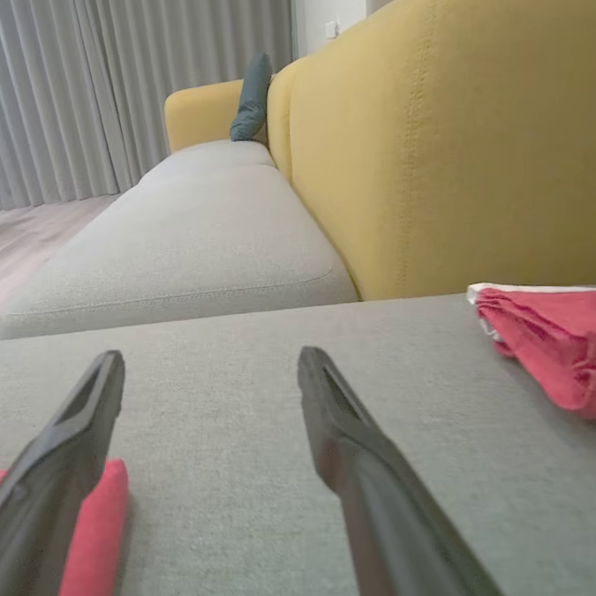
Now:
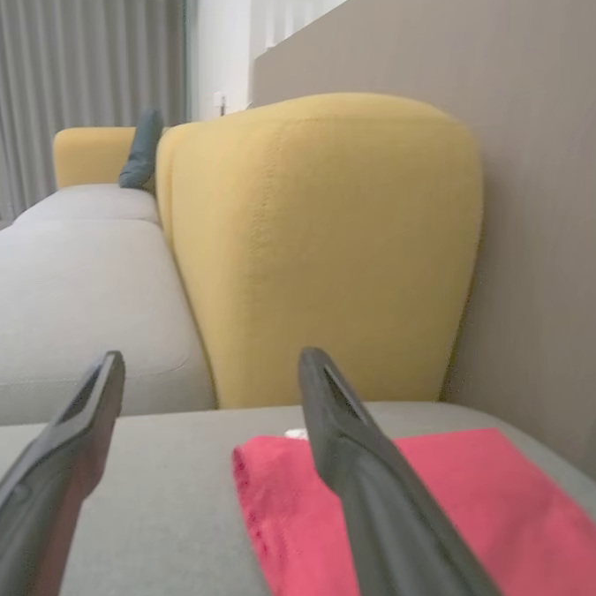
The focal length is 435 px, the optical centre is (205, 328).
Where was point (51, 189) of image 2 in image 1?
[164, 155]
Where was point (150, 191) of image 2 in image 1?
[261, 140]
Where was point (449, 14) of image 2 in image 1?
out of view
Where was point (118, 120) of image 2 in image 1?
[224, 77]
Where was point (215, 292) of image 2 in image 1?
[359, 197]
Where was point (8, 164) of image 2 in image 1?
[123, 138]
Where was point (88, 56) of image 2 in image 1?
[190, 15]
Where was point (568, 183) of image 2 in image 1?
out of view
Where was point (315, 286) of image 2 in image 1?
[482, 163]
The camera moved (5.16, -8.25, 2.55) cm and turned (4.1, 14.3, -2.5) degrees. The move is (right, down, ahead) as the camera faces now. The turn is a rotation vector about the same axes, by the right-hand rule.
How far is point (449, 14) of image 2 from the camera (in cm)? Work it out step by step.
In image 1: out of view, so can't triangulate
Depth ~ 56.8 cm
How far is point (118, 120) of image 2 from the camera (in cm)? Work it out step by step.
In image 1: (224, 77)
Lens distortion: small
Corrected for the turn = (224, 77) rotated by (-4.1, -14.3, 2.5) degrees = (126, 112)
Disparity in x = 126 - 118 = 8 px, too small to triangulate
Depth ~ 339.6 cm
